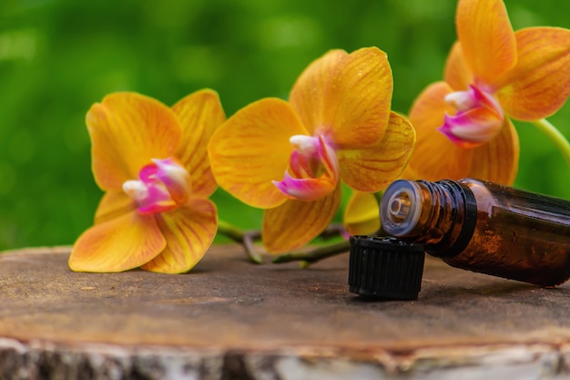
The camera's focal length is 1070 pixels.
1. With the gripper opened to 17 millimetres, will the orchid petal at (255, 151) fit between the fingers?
no
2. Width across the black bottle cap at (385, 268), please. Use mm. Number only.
20
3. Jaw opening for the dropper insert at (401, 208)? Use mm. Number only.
15
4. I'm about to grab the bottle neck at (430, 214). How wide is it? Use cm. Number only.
2.0
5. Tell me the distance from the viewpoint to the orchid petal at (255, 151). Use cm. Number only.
34.5
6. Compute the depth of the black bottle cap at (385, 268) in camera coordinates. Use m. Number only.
0.297
